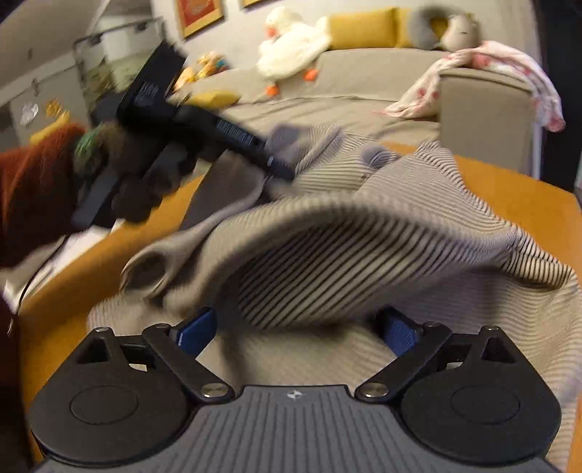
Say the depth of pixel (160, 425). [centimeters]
It's about 4.1cm away.

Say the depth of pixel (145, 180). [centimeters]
It's about 19.6cm away.

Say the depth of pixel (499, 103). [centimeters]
It's about 39.3cm away.

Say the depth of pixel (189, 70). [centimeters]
It's about 190.8cm away.

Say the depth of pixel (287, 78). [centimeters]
It's about 131.3cm away.

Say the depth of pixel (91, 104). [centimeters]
It's about 166.0cm away.

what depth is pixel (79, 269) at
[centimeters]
Roughly 27.1cm from the viewpoint.

